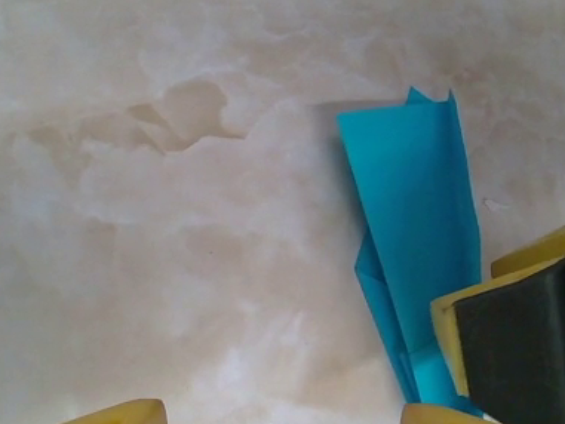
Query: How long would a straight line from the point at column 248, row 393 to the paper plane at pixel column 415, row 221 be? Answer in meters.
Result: 0.105m
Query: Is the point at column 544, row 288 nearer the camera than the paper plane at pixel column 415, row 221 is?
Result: yes
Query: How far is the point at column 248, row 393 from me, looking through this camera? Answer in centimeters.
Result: 20.8cm
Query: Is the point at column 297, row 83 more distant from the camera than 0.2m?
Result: yes
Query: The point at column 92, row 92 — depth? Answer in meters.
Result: 0.209m
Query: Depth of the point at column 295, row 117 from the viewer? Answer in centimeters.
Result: 24.8cm
